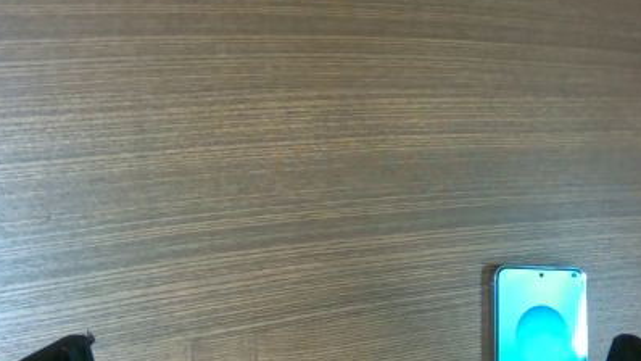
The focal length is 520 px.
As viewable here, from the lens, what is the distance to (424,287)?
34.1 centimetres

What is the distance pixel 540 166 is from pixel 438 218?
9.1 centimetres

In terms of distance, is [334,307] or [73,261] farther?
[334,307]

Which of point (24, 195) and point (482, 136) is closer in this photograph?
point (24, 195)

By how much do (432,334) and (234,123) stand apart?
187mm

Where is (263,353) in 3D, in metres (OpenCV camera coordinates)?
(-0.034, 0.104, 0.316)

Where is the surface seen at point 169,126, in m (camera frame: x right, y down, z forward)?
(-0.092, -0.033, 0.326)

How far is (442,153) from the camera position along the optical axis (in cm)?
35.8

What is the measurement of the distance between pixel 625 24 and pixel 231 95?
12.68 inches

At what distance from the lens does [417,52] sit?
0.37 metres

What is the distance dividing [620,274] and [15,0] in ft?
1.46

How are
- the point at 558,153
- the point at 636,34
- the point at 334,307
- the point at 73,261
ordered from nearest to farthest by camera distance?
the point at 73,261
the point at 334,307
the point at 558,153
the point at 636,34

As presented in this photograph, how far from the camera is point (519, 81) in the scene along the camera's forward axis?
1.245ft

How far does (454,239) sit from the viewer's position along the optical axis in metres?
0.35

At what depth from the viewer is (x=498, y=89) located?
1.231 feet

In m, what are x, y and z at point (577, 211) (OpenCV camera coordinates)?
(0.190, 0.023, 0.373)

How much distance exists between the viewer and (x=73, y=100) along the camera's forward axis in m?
0.32

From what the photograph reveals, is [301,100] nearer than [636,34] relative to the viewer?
Yes

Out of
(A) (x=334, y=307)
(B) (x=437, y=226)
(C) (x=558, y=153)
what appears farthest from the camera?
(C) (x=558, y=153)

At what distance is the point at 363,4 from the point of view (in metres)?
0.36

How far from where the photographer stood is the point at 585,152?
1.253 ft

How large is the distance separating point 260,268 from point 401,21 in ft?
0.65

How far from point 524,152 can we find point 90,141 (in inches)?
11.36
